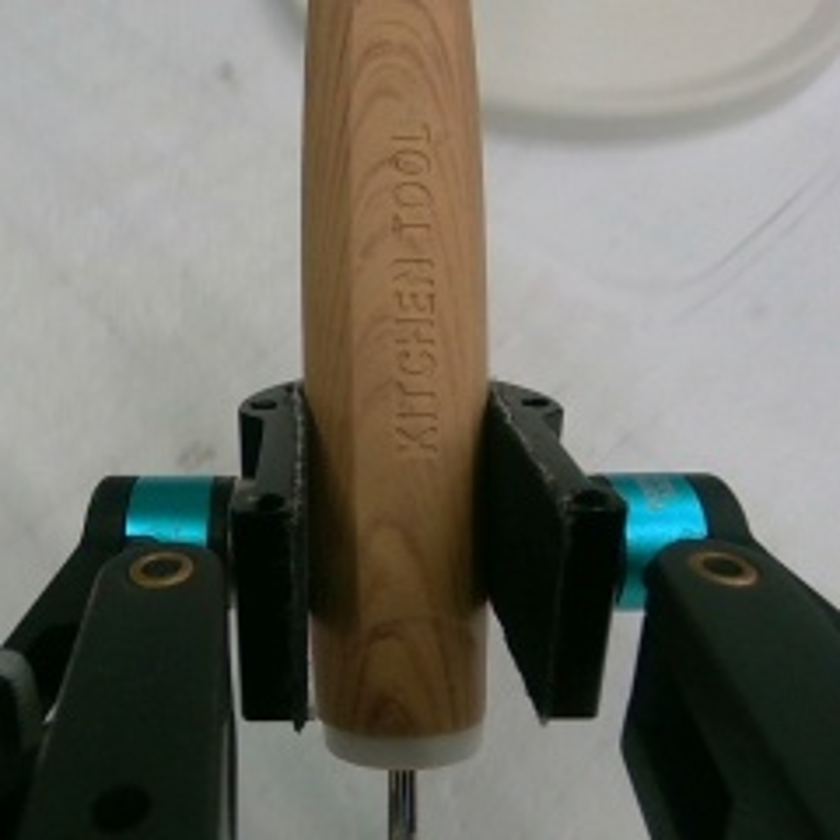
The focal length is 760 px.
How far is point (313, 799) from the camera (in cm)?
14.5
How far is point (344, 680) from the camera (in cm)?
8.8
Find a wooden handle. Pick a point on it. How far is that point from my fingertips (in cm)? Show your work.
Where the fingertips would meet: at (374, 463), depth: about 11.2 cm
Wooden handle: at (397, 351), depth: about 8.6 cm
Ahead = object depth - fingertip depth = 8.6 - 11.2 = -2.6 cm
Right of the fingertips: about 0.1 cm
Down from the fingertips: about -1.4 cm
Total distance = sqrt(ahead^2 + right^2 + down^2) = sqrt((-2.6)^2 + 0.1^2 + (-1.4)^2) = 3.0 cm
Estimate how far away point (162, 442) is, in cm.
18.7
